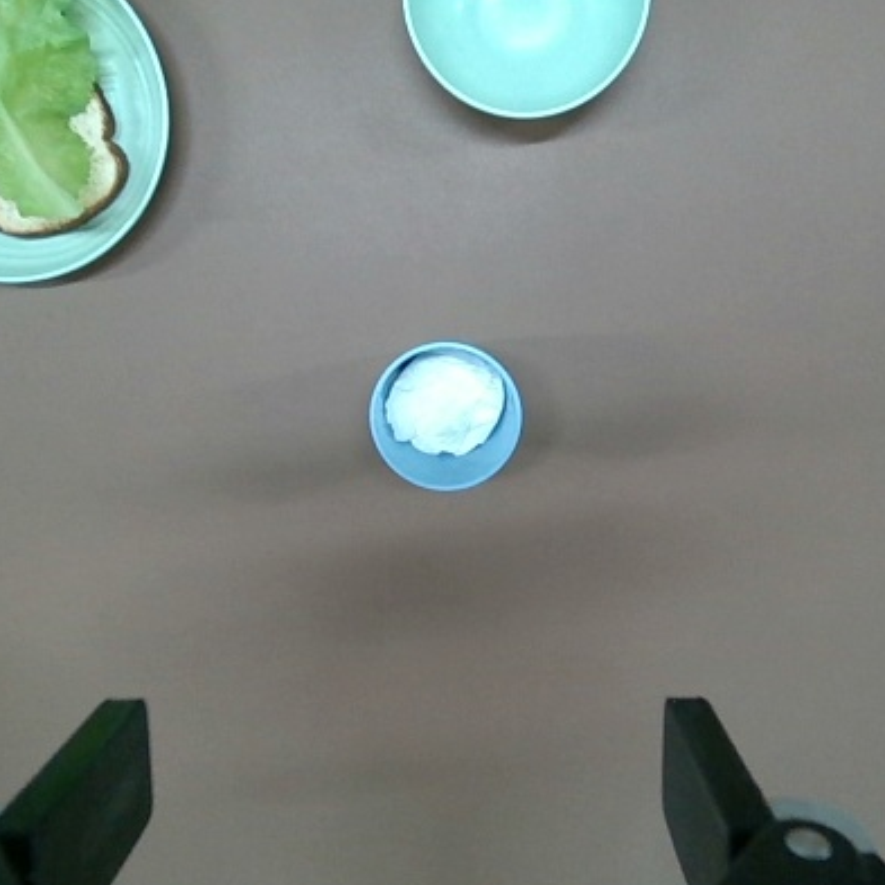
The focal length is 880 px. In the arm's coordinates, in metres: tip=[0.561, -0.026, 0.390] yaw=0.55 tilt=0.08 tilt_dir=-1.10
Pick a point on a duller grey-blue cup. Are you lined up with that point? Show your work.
Duller grey-blue cup: at (444, 415)
Spot straight below the gripper: (451, 385)
Offset right in the picture ≈ -0.005 m
Offset up in the picture ≈ -0.018 m
Picture right, in the arm's axes = (cos(yaw), sin(yaw)) = (cos(0.55), sin(0.55)) = (0.853, 0.523)
Picture up, in the arm's axes = (-sin(yaw), cos(yaw)) = (-0.523, 0.853)
Move = offset right * picture right + offset up * picture up = -0.005 * (0.853, 0.523) + (-0.018) * (-0.523, 0.853) = (0.005, -0.018) m
Target = tip + move = (0.561, -0.026) + (0.005, -0.018) = (0.566, -0.044) m
Distance to move = sqrt(0.005^2 + (-0.018)^2) = 0.019 m
Lined up (within 0.02 m)? 0.019 < 0.02, so yes
